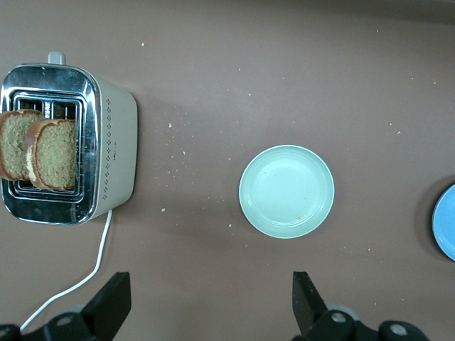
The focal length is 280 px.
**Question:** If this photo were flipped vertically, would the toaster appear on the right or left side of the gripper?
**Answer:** Left

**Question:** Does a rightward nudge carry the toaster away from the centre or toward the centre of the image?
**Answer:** Toward the centre

